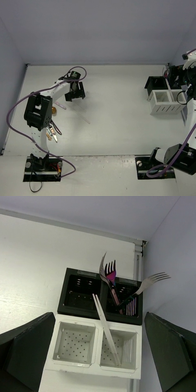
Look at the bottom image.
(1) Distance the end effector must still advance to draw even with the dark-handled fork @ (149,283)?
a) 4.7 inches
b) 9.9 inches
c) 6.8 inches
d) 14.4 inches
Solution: c) 6.8 inches
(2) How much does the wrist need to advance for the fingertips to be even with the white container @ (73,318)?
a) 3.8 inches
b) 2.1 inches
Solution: a) 3.8 inches
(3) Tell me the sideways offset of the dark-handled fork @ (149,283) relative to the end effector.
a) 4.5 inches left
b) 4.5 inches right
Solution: b) 4.5 inches right
